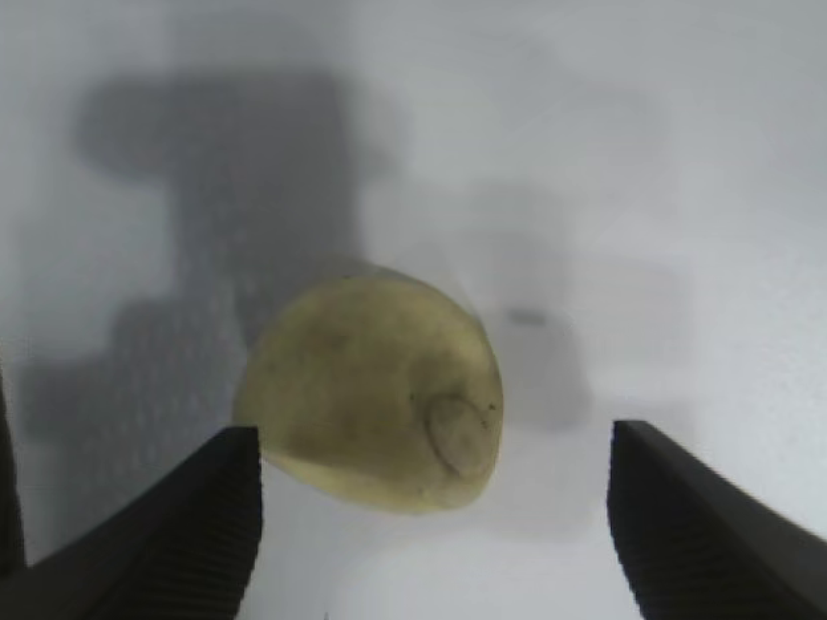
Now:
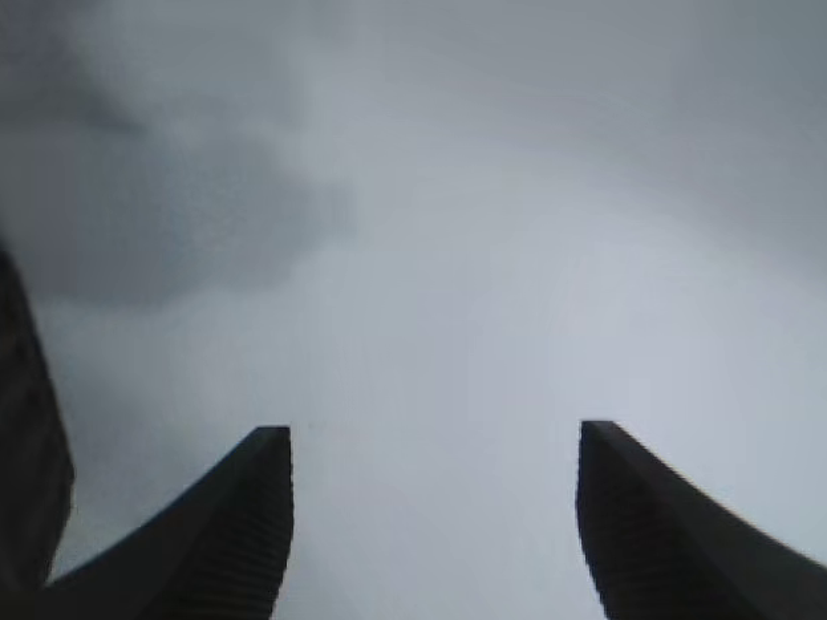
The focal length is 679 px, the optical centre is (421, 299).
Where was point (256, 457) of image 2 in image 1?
on the gripper
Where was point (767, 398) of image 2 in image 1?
out of view
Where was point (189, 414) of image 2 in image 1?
out of view
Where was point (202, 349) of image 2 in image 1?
out of view
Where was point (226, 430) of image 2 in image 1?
out of view
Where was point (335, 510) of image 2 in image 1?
out of view
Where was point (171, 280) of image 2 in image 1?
out of view
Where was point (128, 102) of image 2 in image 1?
out of view
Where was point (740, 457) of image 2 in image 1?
out of view
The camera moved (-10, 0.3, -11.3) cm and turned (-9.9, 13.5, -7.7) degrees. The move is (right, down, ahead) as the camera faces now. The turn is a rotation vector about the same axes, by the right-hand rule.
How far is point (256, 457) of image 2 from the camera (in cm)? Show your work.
Same point in image 1: it moves with the camera, so can't triangulate
Depth by eye: about 10.3 cm
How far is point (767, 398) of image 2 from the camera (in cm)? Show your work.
Same point in image 1: out of view, so can't triangulate
Depth by eye: about 30.8 cm
